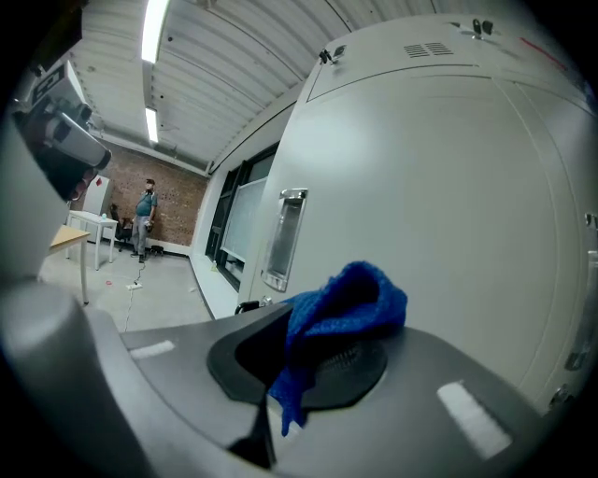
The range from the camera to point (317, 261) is 11 centimetres.
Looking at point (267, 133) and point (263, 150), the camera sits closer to point (267, 133).
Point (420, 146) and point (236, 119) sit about 276 centimetres from each other.
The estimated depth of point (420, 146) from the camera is 7 centimetres.
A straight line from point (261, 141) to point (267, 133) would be 26 centimetres long.
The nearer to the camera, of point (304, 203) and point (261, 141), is point (304, 203).
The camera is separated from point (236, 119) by 178 centimetres.
